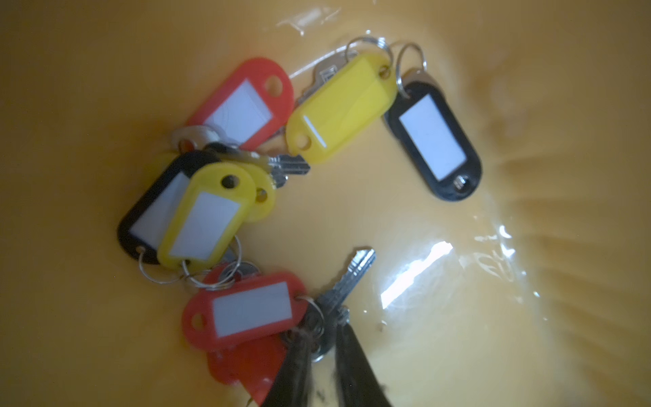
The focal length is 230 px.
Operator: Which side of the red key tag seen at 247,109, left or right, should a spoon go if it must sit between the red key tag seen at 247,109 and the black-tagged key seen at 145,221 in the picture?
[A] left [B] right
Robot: [A] left
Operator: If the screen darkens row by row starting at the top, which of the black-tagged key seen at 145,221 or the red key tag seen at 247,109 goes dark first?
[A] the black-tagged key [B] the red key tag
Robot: [B] the red key tag
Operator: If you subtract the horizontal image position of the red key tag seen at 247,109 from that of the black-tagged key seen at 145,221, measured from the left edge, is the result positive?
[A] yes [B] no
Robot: [B] no
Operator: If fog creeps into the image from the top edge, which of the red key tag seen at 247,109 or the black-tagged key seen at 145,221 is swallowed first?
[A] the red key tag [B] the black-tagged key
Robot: [A] the red key tag
